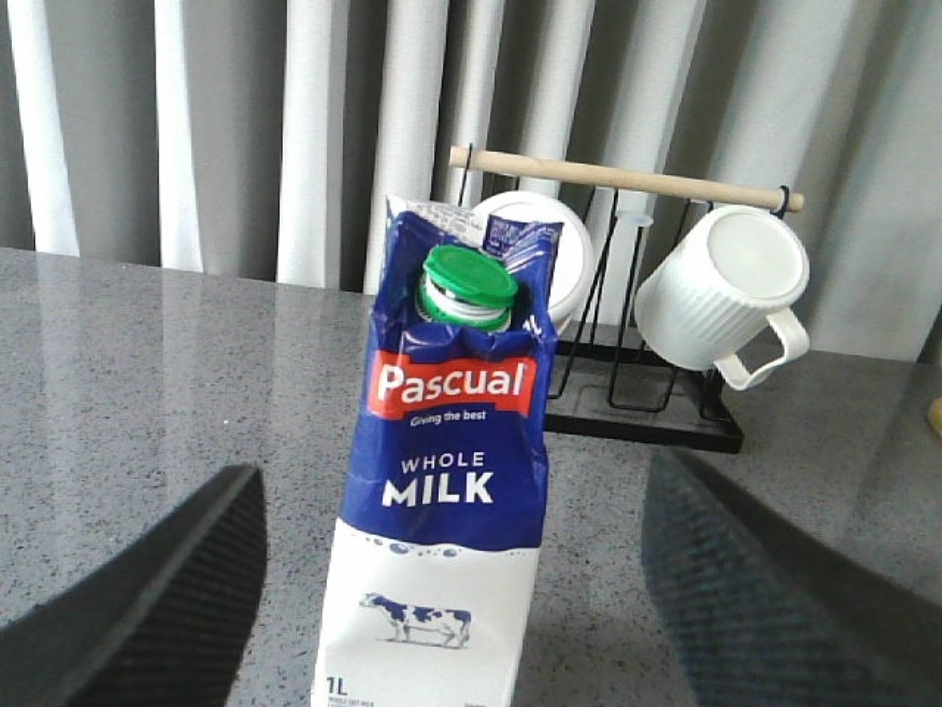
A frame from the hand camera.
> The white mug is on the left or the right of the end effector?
right
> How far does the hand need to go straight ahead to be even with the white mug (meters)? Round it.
0.32 metres
